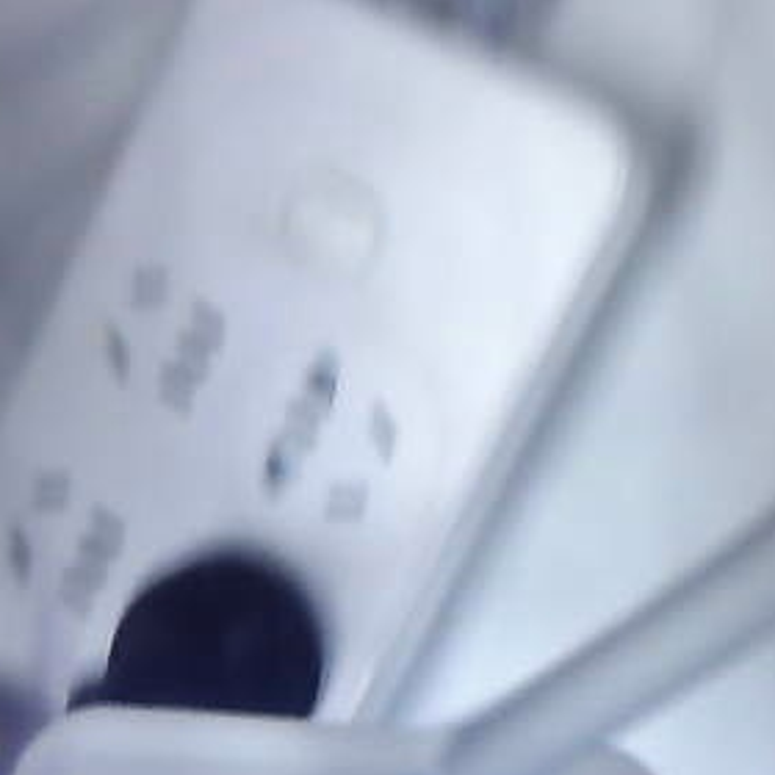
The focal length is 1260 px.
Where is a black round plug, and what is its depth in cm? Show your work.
Pixel: (222, 635)
Edge pixels: (118, 627), (320, 638)
Span in pixels = sqrt((320 - 118)^2 + (638 - 627)^2) = 202 px
Physical span ≈ 3.5 cm
Distance from the camera = focal length * physical span / span in pixels = 1260 * 3.5 / 202 = 21.8 cm
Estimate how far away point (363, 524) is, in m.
0.226
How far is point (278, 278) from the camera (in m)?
0.233
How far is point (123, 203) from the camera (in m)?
0.245
